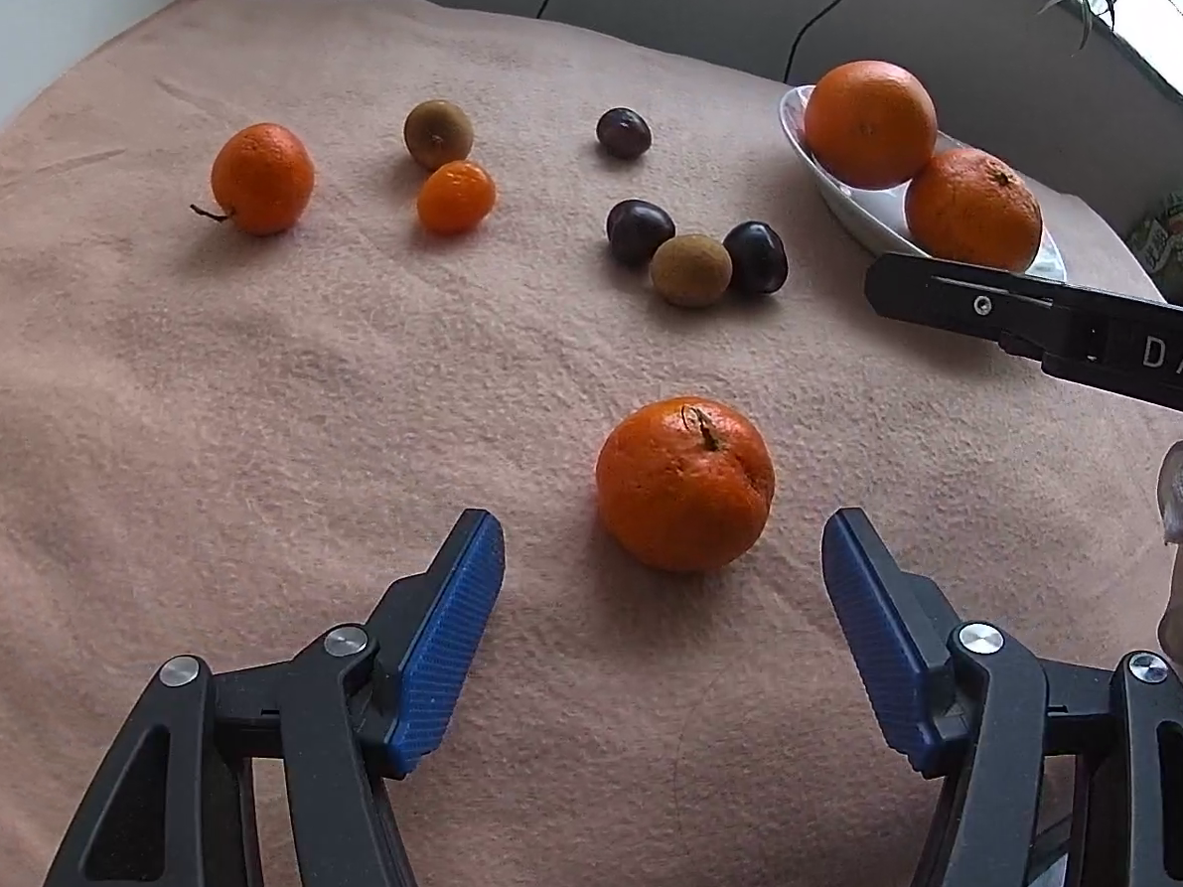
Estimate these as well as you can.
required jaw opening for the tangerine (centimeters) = 4.0
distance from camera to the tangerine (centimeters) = 12.3
